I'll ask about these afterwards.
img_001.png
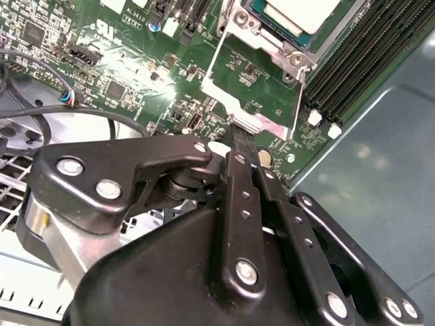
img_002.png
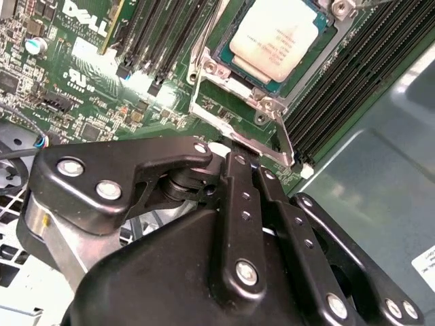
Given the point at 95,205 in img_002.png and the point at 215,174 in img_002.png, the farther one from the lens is the point at 215,174 in img_002.png.
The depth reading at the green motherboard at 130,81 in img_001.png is 190 mm.
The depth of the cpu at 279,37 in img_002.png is 160 mm.
